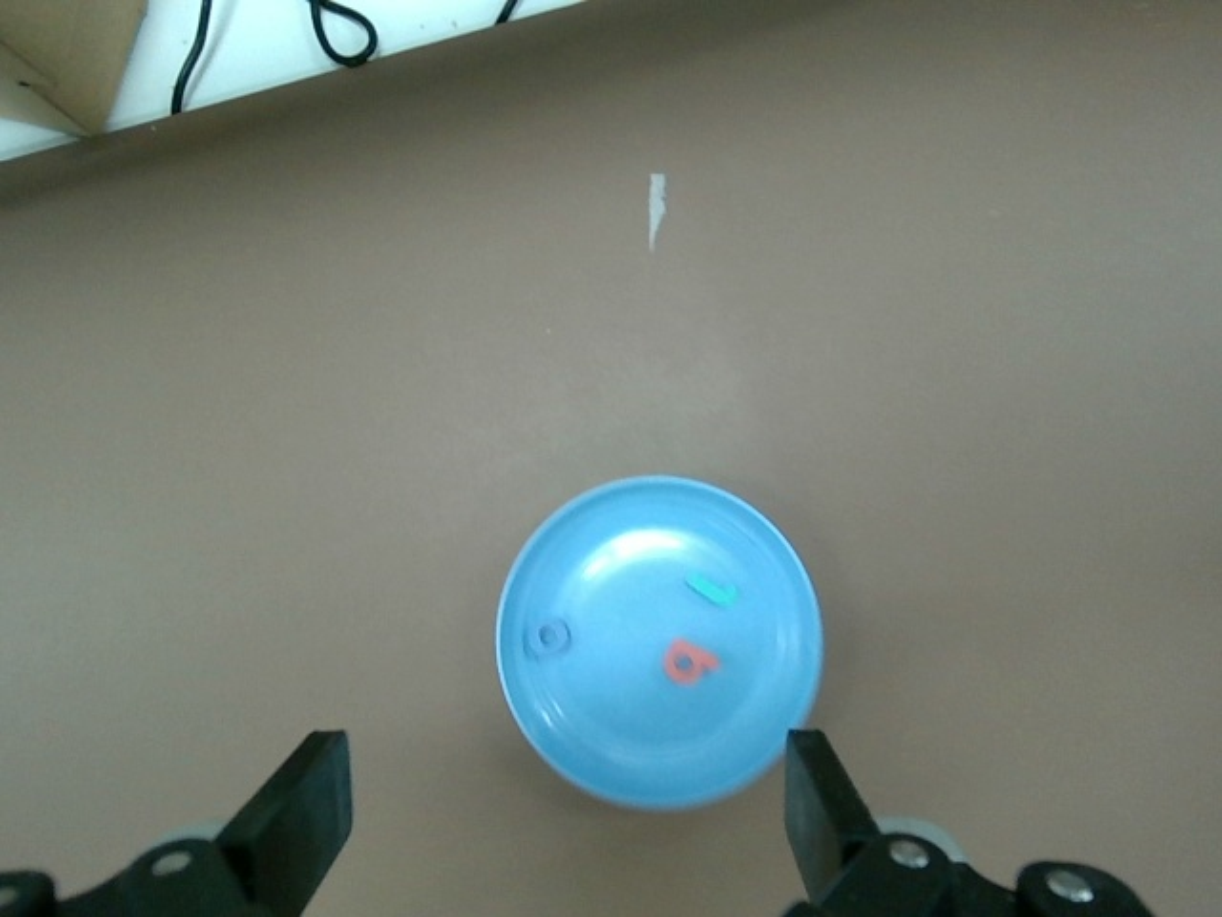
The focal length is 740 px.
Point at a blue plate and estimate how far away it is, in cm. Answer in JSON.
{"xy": [659, 635], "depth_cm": 46.5}
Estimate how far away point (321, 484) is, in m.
0.485
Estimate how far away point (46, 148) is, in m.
0.518
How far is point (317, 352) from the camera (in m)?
0.494
